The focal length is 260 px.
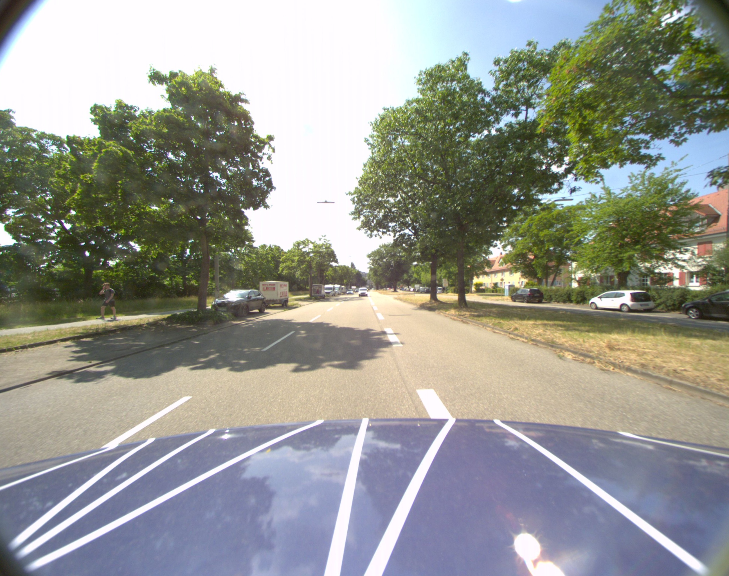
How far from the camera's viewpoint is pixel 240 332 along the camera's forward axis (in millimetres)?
10778

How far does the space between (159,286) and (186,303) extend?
11.9 meters

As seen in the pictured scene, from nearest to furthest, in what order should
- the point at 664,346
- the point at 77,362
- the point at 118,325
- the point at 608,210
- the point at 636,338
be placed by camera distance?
1. the point at 664,346
2. the point at 77,362
3. the point at 636,338
4. the point at 118,325
5. the point at 608,210

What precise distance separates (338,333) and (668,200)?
84.7 ft

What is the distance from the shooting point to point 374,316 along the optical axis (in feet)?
50.4

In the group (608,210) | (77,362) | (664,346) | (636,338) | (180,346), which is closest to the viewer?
(664,346)

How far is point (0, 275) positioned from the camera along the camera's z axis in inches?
742

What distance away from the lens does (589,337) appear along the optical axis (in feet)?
23.2

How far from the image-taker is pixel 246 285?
1984 inches

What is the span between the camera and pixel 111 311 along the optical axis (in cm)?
1277

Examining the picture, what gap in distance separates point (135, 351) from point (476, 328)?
37.1 ft

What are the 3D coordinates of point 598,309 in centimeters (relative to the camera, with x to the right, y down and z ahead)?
(1792, 142, 1973)

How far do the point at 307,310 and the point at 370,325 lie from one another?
33.6ft

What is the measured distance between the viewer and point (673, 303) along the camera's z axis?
16.6 m

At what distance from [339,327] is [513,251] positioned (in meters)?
35.7

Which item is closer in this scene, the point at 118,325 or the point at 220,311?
the point at 118,325

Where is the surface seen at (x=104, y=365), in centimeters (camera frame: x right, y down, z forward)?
(-625, 179, 612)

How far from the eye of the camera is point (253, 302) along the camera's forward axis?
1613 centimetres

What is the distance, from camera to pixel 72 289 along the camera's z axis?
74.9 ft

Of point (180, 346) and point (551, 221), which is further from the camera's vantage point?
point (551, 221)

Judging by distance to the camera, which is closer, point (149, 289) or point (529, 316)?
point (529, 316)

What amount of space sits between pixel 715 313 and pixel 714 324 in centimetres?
112

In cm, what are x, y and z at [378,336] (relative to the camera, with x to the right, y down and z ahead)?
(44, 160, 892)
